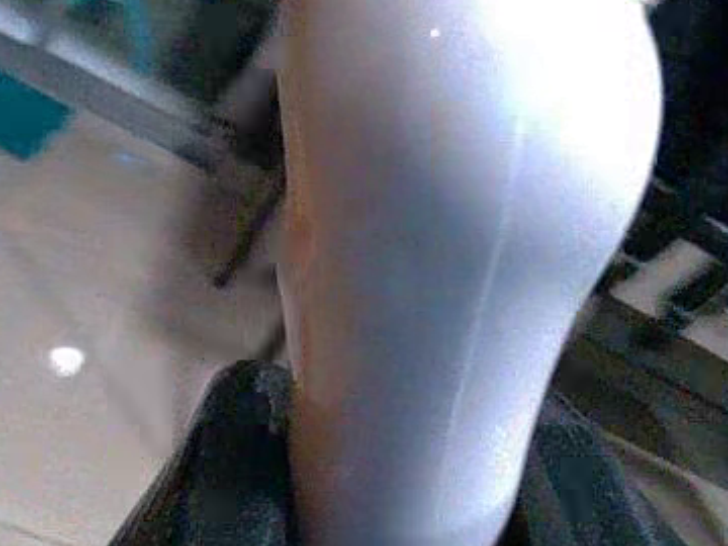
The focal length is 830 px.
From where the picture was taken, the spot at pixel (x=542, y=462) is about 7 centimetres away.
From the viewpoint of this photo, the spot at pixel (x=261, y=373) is 8 centimetres away.
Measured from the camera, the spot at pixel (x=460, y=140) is 6 centimetres away.
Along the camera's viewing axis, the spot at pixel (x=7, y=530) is 83 centimetres out.
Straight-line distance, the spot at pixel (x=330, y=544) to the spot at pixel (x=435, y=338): 2 centimetres.
